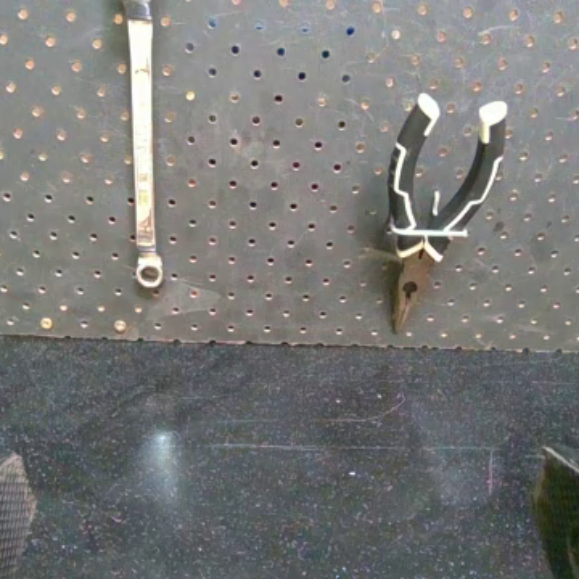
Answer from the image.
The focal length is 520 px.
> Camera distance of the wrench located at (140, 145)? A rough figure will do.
Approx. 32cm
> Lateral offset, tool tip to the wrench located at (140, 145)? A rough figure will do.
9cm left
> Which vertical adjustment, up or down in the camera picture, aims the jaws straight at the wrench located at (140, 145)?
Up
